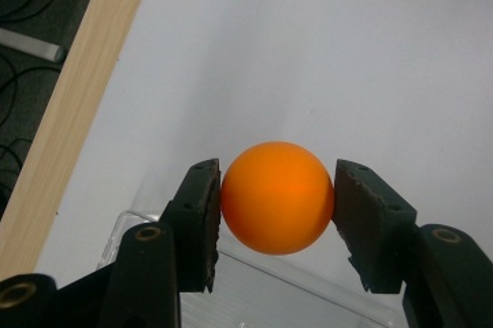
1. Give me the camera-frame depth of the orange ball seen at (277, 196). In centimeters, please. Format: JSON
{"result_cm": 8.0}
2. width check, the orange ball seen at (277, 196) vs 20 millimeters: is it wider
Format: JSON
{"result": true}
